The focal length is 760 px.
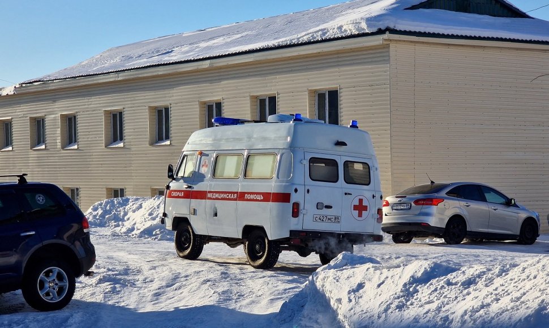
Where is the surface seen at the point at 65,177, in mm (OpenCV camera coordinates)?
(-8869, 564, 32219)

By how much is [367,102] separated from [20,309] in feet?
45.0

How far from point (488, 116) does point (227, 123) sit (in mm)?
10495

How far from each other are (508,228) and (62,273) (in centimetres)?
1220

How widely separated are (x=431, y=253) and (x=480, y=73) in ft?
28.5

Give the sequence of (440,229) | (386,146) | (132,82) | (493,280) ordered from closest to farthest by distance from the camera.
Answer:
(493,280) < (440,229) < (386,146) < (132,82)

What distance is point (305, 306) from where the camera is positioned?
356 inches

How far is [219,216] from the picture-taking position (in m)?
14.4

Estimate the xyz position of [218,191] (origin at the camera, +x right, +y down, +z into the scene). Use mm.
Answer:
(-1073, 534, 14477)

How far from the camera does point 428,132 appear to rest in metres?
21.8

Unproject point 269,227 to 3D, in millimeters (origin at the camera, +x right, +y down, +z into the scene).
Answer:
(-94, 1108, 13219)

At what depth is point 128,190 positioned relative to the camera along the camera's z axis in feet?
96.7

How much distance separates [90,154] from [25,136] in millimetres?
4910

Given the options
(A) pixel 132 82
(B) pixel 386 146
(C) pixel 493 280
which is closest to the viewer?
(C) pixel 493 280

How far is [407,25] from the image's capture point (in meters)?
21.4

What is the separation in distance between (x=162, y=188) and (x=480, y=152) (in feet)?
38.3

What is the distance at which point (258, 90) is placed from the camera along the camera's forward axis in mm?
24812

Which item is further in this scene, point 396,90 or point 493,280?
point 396,90

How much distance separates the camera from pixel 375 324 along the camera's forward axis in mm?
7781

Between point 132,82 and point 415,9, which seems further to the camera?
point 132,82

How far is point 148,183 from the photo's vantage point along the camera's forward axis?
28625 millimetres

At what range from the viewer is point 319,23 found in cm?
2555
